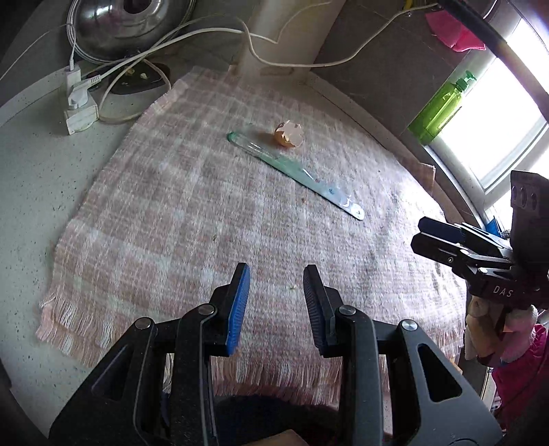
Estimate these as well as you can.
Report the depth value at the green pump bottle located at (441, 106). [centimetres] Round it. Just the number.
40
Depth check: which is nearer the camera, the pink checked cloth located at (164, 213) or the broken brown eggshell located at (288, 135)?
pink checked cloth
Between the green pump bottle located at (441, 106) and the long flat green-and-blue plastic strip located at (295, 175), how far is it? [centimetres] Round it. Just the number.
52
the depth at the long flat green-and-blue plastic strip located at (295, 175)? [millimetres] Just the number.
280
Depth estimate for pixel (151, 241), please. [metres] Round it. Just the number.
0.16
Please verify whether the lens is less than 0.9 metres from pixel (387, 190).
yes
